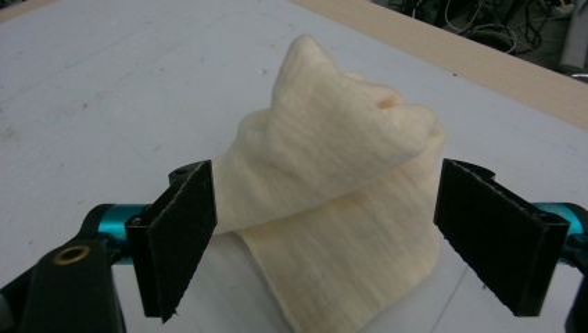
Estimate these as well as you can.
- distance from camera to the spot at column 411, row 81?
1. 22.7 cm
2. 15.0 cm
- 1
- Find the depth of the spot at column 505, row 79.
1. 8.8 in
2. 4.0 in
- 1
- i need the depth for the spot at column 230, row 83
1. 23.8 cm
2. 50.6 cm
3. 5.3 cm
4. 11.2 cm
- 1
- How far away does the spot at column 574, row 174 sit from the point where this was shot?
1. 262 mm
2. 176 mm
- 2
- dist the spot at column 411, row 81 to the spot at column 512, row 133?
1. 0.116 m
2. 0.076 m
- 2
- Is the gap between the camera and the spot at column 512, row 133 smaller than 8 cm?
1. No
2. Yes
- 1
